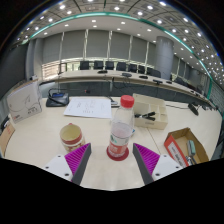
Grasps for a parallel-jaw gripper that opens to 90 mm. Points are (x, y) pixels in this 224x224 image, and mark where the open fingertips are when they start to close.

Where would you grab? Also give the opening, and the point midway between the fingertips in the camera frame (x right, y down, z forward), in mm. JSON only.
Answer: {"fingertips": [[113, 109], [137, 114]], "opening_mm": 55, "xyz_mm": [29, 1, 199]}

